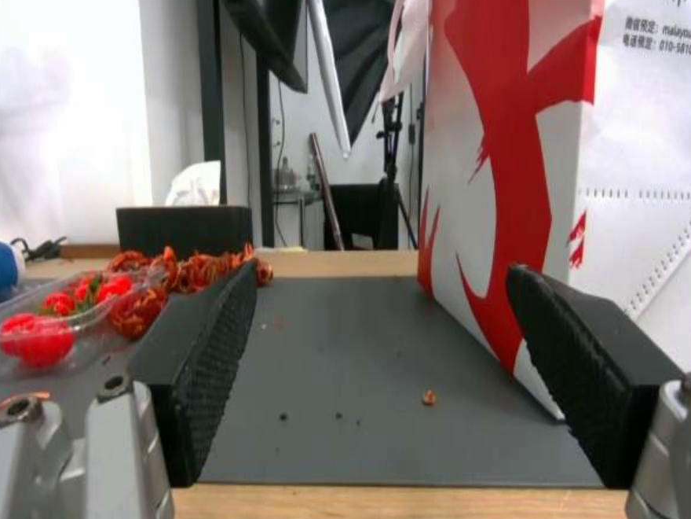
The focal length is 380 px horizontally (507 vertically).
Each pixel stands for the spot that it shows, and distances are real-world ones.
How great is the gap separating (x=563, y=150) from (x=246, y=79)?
45.44 inches

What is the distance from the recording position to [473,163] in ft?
0.973

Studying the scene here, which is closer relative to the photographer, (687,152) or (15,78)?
(687,152)

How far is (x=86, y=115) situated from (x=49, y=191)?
17.6 cm

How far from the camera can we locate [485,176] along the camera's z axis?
27.7cm

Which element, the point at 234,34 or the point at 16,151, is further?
the point at 234,34

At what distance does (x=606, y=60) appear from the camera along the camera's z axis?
0.621ft

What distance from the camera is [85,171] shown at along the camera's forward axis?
2.536ft

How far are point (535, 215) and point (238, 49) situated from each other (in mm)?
1103

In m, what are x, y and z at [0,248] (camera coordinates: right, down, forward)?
(-0.421, -0.010, 0.465)

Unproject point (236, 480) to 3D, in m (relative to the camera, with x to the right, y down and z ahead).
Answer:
(-0.049, 0.074, 0.169)

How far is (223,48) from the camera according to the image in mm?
1030

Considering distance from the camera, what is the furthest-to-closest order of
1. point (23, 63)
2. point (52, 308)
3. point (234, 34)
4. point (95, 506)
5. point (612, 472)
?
point (234, 34)
point (23, 63)
point (52, 308)
point (612, 472)
point (95, 506)

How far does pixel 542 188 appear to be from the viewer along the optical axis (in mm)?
218

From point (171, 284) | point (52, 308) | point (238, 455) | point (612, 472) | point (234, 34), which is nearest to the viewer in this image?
point (612, 472)

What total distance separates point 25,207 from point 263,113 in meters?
0.702

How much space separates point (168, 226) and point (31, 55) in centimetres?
43.7

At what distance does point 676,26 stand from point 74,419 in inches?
15.13

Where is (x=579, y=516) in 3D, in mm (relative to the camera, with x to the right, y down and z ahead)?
(91, 75, 144)

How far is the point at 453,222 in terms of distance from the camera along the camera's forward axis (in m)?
0.337

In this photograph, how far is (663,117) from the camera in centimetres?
19.7

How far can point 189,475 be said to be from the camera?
3.52 inches

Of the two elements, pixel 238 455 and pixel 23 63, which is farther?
pixel 23 63
